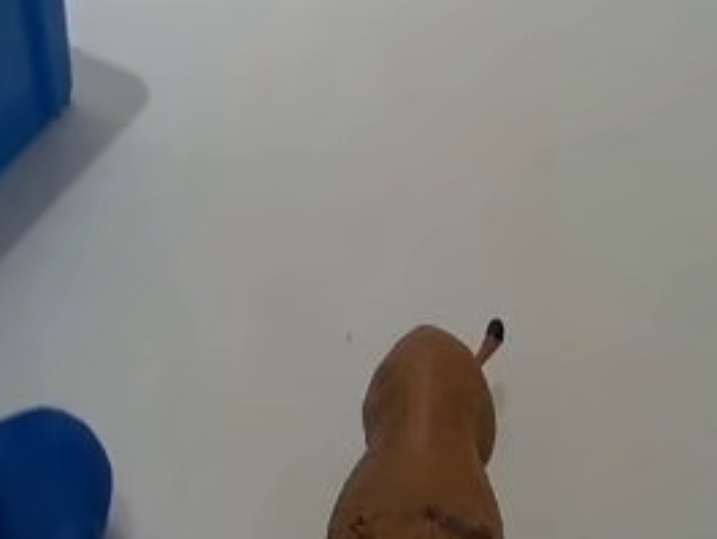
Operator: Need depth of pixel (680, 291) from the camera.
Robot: Approximately 0.281 m.
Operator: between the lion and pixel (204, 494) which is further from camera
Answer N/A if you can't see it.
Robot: Pixel (204, 494).
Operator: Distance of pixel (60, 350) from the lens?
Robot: Approximately 0.251 m.
